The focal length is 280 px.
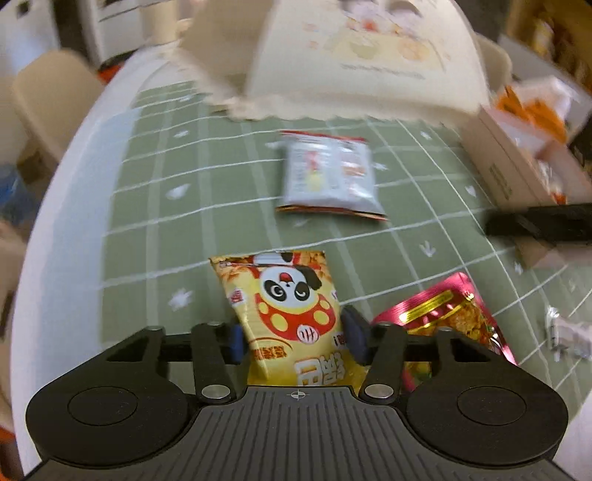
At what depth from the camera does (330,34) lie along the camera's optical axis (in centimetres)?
27.0

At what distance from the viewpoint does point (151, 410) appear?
4.9 centimetres

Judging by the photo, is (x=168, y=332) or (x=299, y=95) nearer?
(x=168, y=332)

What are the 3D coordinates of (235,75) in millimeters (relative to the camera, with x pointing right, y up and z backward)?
(-96, 260, -363)

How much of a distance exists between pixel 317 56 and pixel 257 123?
118 mm

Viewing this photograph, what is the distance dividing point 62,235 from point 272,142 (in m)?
0.23

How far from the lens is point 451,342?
7.7cm

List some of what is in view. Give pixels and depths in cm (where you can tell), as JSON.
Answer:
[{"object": "yellow panda packet", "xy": [285, 314]}, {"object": "white packet", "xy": [329, 174], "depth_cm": 22.5}, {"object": "pink foil packet", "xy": [451, 314], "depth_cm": 16.8}]

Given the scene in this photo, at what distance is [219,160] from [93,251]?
0.14 metres

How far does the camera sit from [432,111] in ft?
1.04

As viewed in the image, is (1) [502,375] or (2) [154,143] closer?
(1) [502,375]

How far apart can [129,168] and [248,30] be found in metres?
0.45

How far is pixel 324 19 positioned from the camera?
260mm

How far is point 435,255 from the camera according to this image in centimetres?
20.7

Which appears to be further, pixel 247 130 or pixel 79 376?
pixel 247 130

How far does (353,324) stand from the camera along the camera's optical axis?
0.369 feet

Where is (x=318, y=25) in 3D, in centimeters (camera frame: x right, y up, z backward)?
(2.6, 27.2, -26.3)

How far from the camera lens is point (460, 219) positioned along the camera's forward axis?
0.23m
